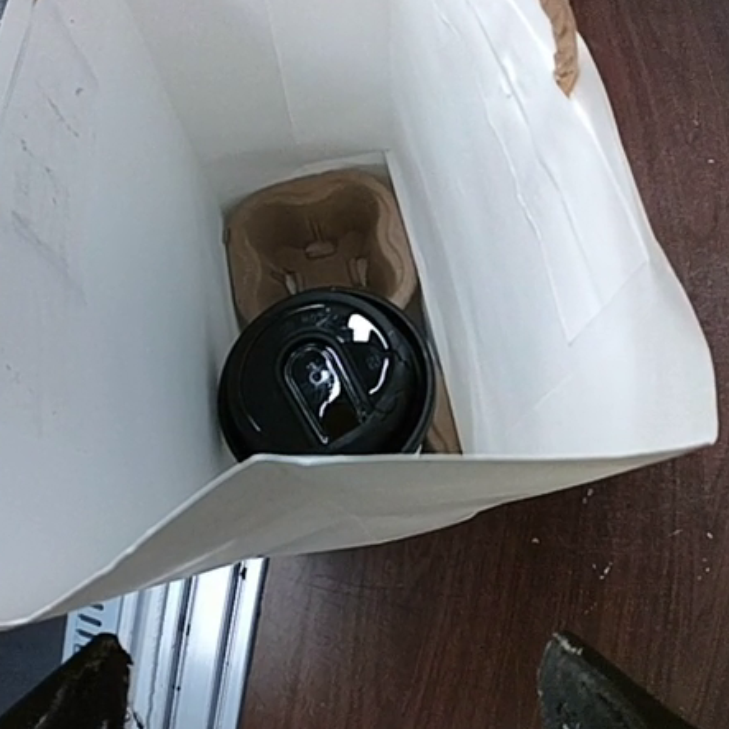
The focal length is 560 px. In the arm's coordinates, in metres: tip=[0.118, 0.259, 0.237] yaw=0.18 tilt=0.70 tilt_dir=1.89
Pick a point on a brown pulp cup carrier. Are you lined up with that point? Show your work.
Brown pulp cup carrier: at (329, 229)
Where the gripper would land if lowered vertically: (379, 577)
Error right in the picture ≈ -0.023 m
Error up in the picture ≈ 0.213 m
Picture right, in the arm's axes = (cos(yaw), sin(yaw)) = (cos(0.18), sin(0.18)) = (0.984, 0.179)
Picture up, in the arm's axes = (-sin(yaw), cos(yaw)) = (-0.179, 0.984)
Move = error right × picture right + error up × picture up = -0.023 × (0.984, 0.179) + 0.213 × (-0.179, 0.984) = (-0.061, 0.205) m
New position = tip + move = (0.118, 0.259) + (-0.061, 0.205) = (0.057, 0.464) m
Length of the move = √((-0.061)² + 0.205²) = 0.214 m
Lined up (within 0.02 m)? 0.214 ≥ 0.02, so no
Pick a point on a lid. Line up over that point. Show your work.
Lid: at (329, 374)
Where the gripper would land if lowered vertically: (379, 577)
Error right in the picture ≈ -0.012 m
Error up in the picture ≈ 0.086 m
Picture right, in the arm's axes = (cos(yaw), sin(yaw)) = (cos(0.18), sin(0.18)) = (0.984, 0.179)
Picture up, in the arm's axes = (-sin(yaw), cos(yaw)) = (-0.179, 0.984)
Move = error right × picture right + error up × picture up = -0.012 × (0.984, 0.179) + 0.086 × (-0.179, 0.984) = (-0.027, 0.082) m
New position = tip + move = (0.118, 0.259) + (-0.027, 0.082) = (0.091, 0.341) m
Length of the move = √((-0.027)² + 0.082²) = 0.086 m
Lined up to begin with (within 0.02 m)? 0.086 ≥ 0.02, so no
